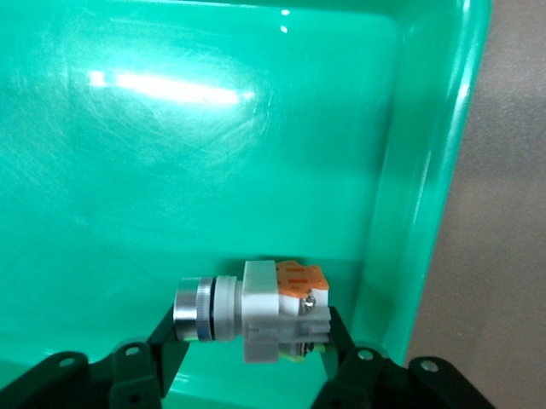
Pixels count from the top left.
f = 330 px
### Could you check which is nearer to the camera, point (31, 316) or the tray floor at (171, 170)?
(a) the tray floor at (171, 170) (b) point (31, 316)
(a) the tray floor at (171, 170)

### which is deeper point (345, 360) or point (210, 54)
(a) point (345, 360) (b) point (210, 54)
(b) point (210, 54)

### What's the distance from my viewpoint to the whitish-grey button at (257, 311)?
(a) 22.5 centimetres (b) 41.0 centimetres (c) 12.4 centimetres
(c) 12.4 centimetres

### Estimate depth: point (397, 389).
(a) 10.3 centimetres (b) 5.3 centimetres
(a) 10.3 centimetres

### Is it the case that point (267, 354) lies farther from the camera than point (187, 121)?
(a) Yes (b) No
(b) No

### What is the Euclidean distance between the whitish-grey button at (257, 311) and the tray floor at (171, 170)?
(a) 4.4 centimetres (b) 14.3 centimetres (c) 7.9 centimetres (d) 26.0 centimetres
(c) 7.9 centimetres

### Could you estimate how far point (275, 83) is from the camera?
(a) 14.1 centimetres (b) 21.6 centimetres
(a) 14.1 centimetres

